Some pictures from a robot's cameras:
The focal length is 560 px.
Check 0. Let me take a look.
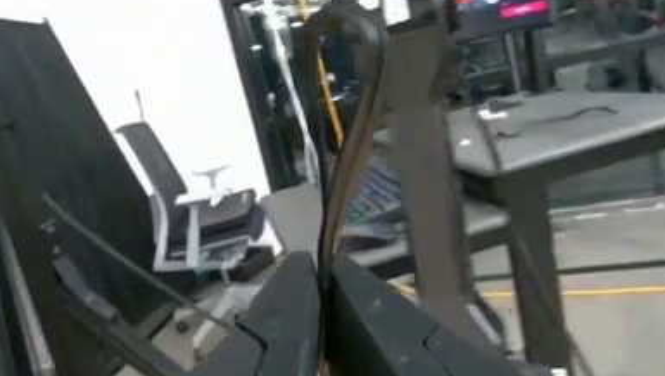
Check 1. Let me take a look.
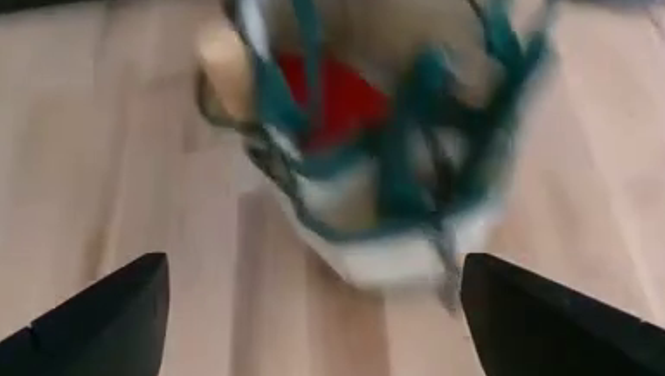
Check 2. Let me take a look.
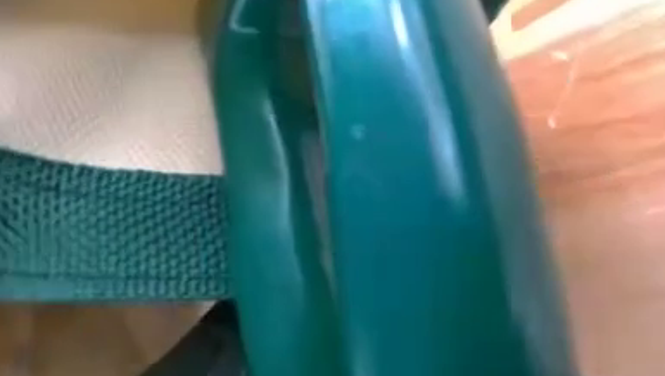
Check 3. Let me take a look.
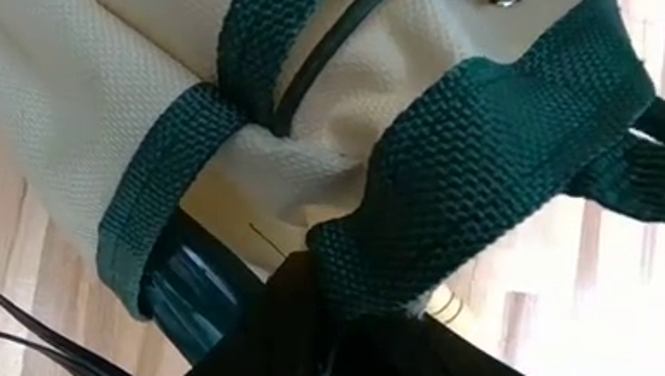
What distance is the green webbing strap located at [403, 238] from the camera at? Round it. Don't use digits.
Nine centimetres.

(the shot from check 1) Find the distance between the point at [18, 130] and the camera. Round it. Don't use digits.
Forty-two centimetres.

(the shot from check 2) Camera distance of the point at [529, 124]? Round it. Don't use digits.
Thirteen centimetres.

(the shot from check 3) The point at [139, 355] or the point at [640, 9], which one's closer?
The point at [139, 355].

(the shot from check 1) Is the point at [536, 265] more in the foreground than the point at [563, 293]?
No.

